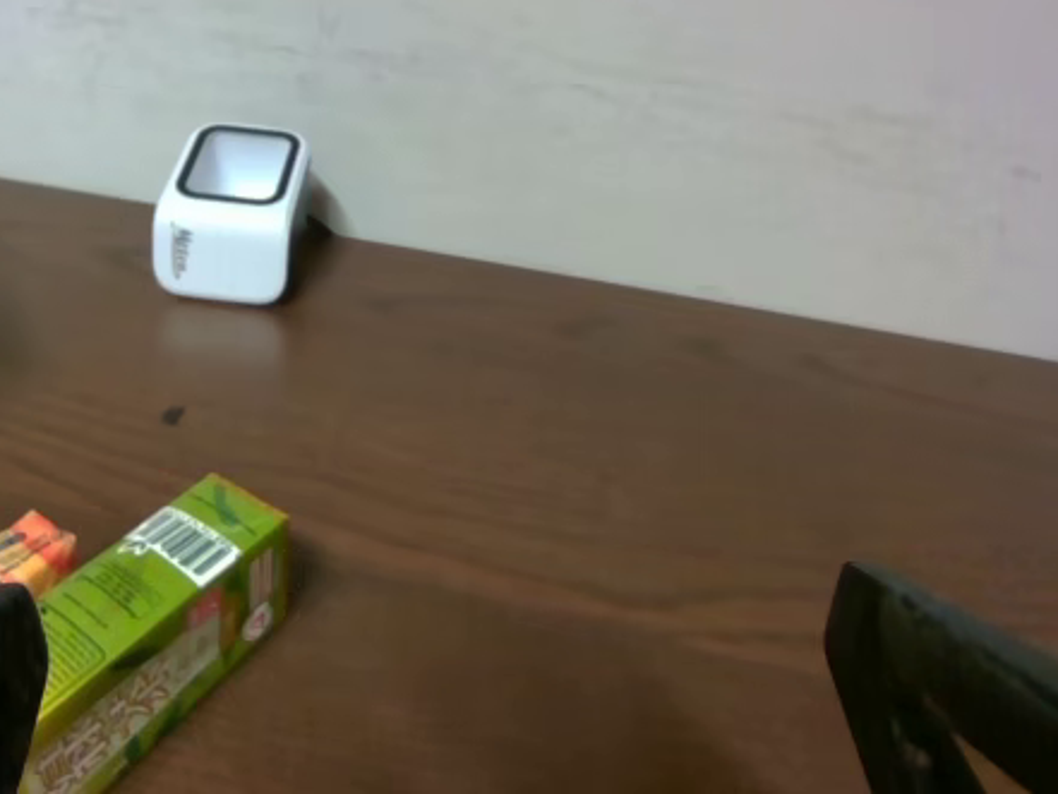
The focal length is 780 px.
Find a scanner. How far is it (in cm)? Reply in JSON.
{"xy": [231, 214], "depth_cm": 47.6}
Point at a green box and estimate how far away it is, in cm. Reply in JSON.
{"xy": [149, 615], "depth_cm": 22.0}
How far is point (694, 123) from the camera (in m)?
0.515
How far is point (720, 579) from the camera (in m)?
0.335
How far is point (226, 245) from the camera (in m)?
0.478
